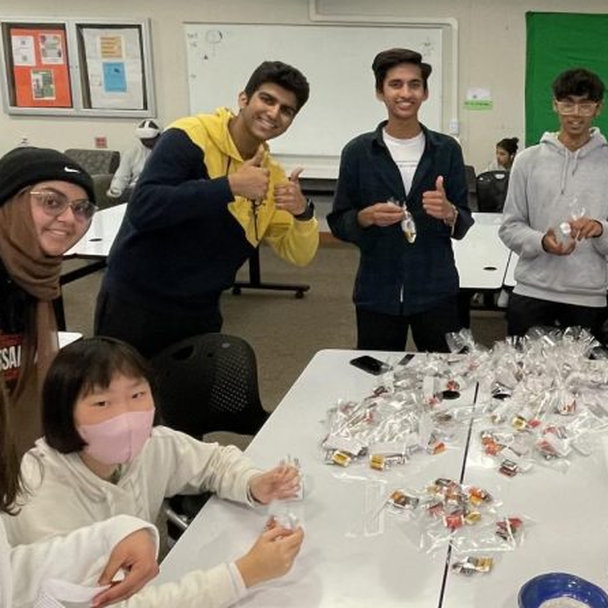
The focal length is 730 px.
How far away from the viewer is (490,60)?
6.05 m

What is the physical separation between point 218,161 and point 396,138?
2.33 ft

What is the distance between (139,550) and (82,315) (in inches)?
165

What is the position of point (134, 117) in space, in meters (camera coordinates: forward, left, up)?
(6.79, 1.54, 1.73)

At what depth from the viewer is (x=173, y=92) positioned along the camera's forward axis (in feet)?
22.0

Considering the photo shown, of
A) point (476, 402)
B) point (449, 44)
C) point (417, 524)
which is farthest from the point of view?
point (449, 44)

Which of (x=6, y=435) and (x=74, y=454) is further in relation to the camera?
(x=74, y=454)

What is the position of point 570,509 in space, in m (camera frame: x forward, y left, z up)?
(1.67, -0.61, -0.47)

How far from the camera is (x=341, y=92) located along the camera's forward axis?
642cm

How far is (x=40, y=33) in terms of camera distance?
672cm

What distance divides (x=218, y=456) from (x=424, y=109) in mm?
5045

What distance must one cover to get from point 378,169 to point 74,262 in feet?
7.80

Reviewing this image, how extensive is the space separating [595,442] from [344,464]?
26.9 inches

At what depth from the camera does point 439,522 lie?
164 centimetres

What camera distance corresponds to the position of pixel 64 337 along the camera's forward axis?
3.10 metres

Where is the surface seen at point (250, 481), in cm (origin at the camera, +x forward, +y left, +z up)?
(176, 12, -41)

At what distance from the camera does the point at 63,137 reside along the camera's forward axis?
23.0ft

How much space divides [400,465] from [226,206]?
3.24 ft

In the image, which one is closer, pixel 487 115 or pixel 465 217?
pixel 465 217

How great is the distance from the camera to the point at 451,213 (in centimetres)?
261

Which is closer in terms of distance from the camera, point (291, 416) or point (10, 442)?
point (10, 442)

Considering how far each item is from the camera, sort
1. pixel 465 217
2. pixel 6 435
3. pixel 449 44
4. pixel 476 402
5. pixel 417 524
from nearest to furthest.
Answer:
1. pixel 6 435
2. pixel 417 524
3. pixel 476 402
4. pixel 465 217
5. pixel 449 44

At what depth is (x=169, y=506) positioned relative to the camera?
6.96 ft
